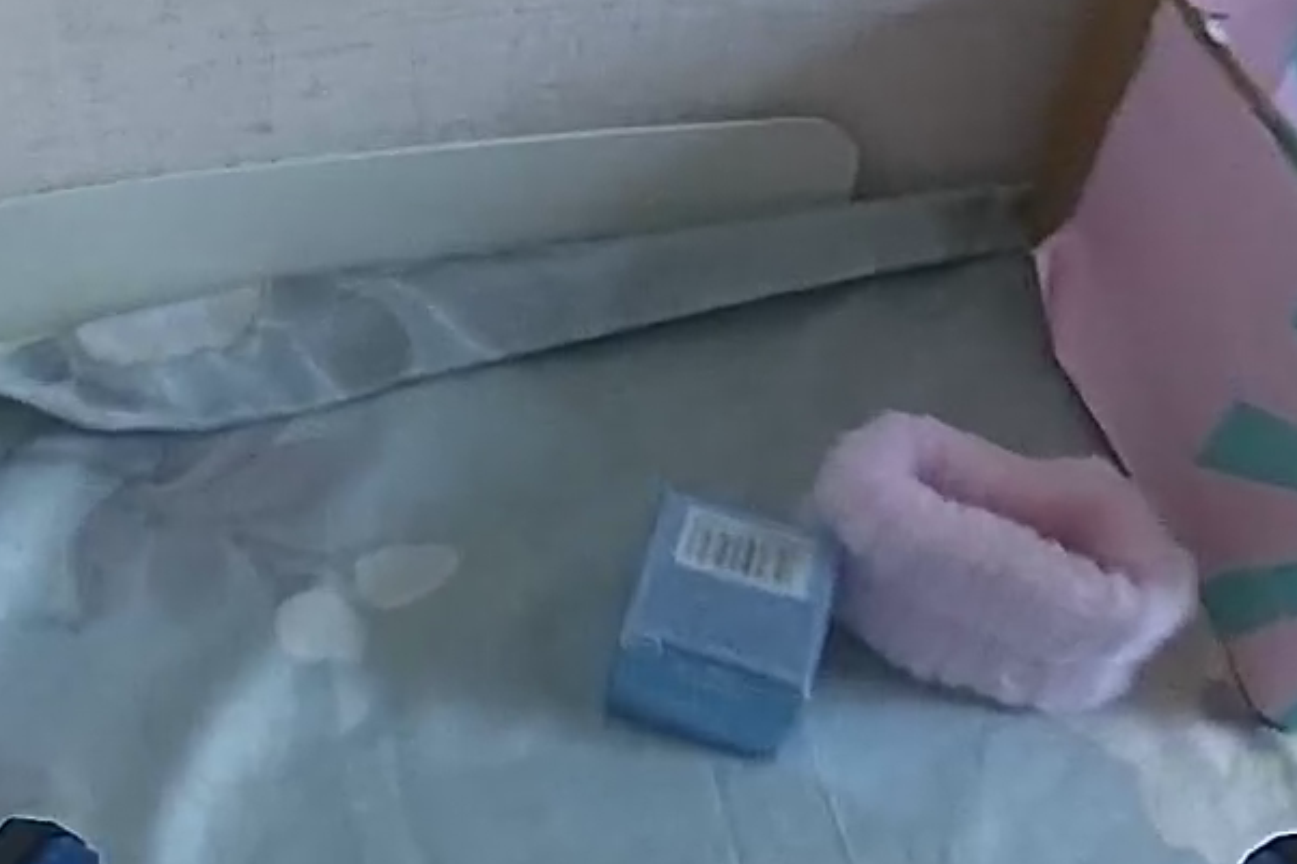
the blue carton @ (x=733, y=595) aperture needed (mm) = 38
the blue carton @ (x=733, y=595) depth from viewpoint (mm) = 259
